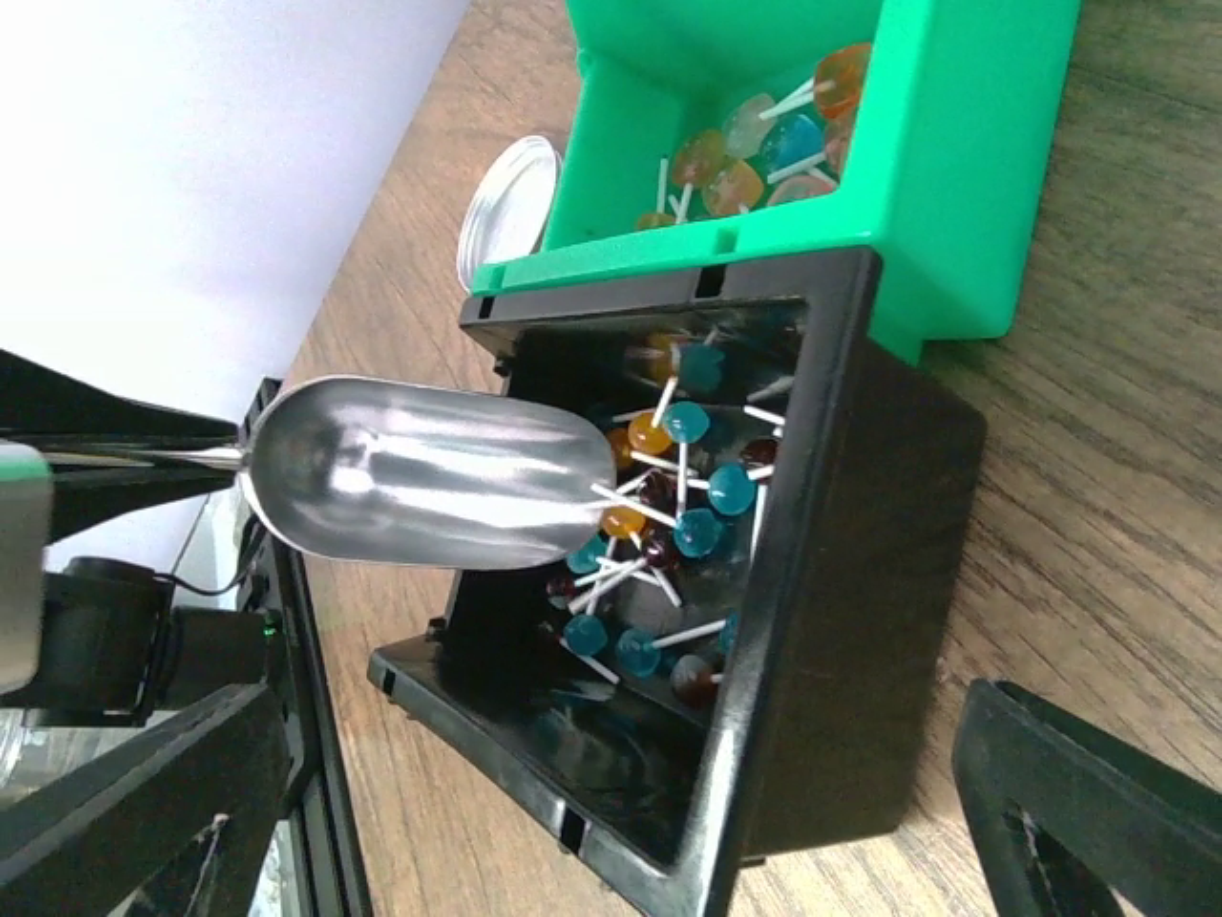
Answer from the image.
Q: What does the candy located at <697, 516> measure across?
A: I'd estimate 15 millimeters.
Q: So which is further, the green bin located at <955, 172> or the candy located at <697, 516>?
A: Probably the candy.
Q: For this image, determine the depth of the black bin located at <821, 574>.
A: About 131 millimeters.
